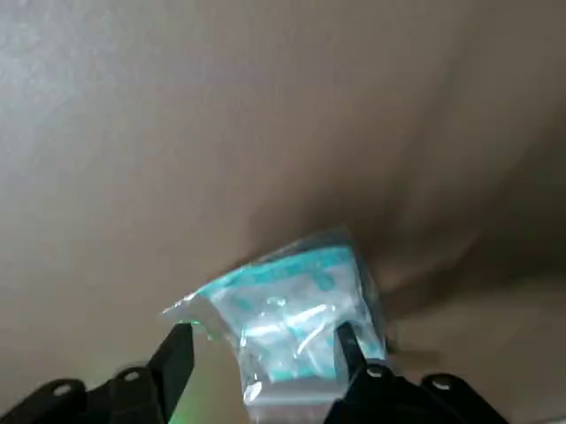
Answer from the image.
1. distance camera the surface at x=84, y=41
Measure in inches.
3.7 inches.
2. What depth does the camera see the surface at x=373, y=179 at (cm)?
11.5 centimetres.
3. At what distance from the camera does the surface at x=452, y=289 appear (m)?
0.147 metres.
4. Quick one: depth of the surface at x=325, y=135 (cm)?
10.6 centimetres.
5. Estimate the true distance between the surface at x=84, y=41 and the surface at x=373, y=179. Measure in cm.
9.5 centimetres.
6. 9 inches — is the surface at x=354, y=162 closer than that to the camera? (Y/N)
Y.
